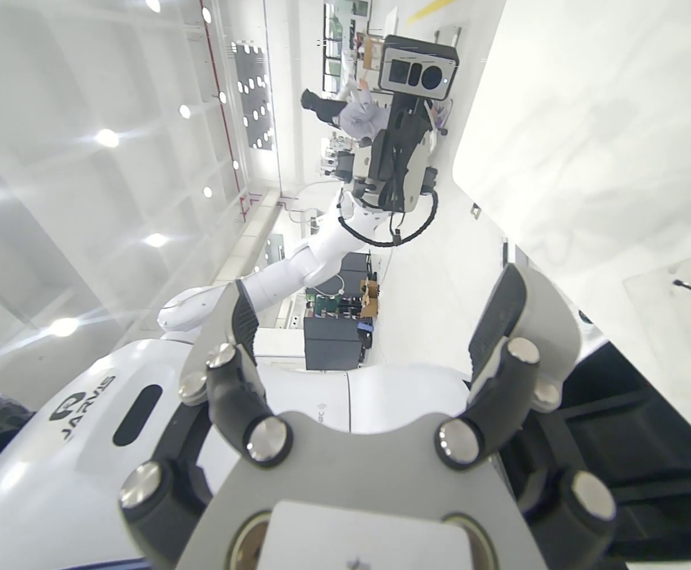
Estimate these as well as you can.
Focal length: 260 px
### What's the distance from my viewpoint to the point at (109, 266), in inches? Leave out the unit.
178.0

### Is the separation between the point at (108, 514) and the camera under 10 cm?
nope

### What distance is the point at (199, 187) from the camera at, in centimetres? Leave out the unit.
578.7

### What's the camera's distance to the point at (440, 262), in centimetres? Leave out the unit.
225.3

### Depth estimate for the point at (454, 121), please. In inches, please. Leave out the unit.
79.4

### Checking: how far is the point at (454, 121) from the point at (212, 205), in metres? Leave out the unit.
6.001

